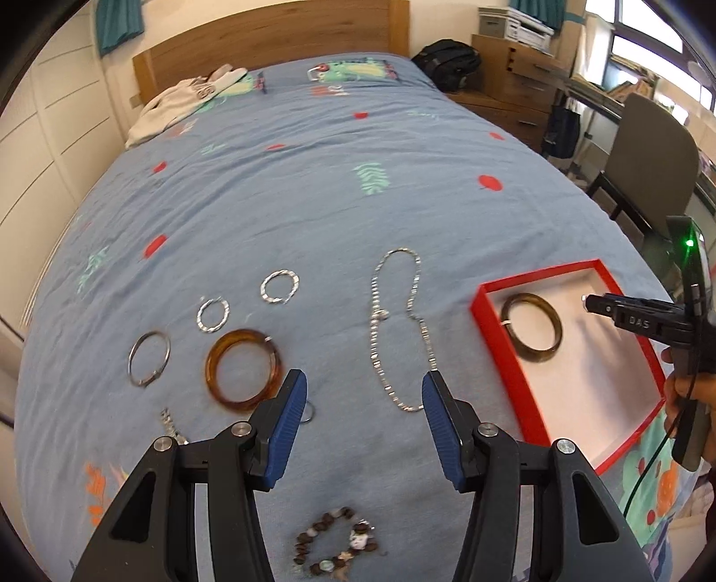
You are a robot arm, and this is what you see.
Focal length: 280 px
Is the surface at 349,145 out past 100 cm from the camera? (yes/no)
No
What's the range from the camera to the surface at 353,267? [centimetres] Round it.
Approximately 29 cm
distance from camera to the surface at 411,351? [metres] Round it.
Approximately 0.23 m
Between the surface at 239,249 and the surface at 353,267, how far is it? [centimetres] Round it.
Approximately 14 cm
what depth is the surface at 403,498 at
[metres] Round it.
Approximately 0.17 m
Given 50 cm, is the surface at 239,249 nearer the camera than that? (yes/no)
Yes
